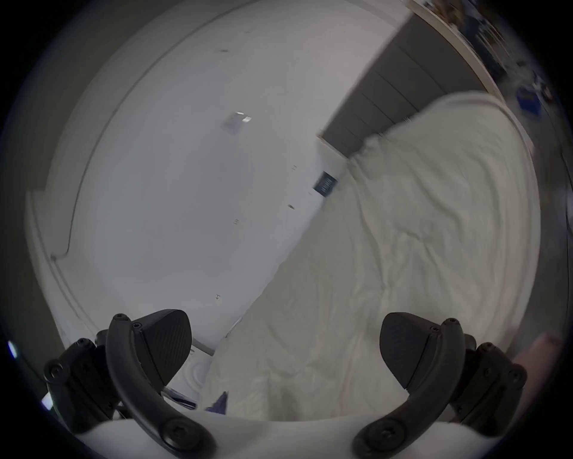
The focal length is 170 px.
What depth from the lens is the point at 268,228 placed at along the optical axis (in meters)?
1.297

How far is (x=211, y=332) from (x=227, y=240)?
3.057 feet

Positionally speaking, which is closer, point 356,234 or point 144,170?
point 356,234

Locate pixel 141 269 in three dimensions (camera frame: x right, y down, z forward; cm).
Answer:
(-141.2, 38.4, 121.9)

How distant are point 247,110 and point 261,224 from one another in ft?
3.289

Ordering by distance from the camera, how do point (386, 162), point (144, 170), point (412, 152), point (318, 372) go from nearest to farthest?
point (318, 372)
point (412, 152)
point (386, 162)
point (144, 170)

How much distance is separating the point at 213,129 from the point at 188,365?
2007 mm

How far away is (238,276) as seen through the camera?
4.268 ft

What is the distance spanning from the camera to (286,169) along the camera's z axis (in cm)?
128.2

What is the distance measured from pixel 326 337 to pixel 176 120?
1.878m

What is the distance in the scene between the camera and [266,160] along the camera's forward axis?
4.141 feet

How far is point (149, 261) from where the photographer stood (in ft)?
4.015

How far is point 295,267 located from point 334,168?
2.949 ft

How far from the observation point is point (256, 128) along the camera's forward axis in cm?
123.3

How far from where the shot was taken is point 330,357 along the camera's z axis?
0.304 metres

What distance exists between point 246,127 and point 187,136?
1.751 ft

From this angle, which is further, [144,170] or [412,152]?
[144,170]

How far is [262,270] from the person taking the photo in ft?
4.298

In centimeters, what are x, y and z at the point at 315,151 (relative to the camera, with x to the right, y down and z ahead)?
(24.1, -64.7, 129.1)

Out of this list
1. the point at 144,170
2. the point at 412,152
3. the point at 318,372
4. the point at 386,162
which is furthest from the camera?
the point at 144,170

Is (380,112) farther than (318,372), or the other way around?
(380,112)

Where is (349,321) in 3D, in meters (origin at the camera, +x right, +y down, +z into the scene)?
(0.145, 0.214, 0.339)

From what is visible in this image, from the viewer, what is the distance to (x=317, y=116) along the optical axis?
1.272 meters
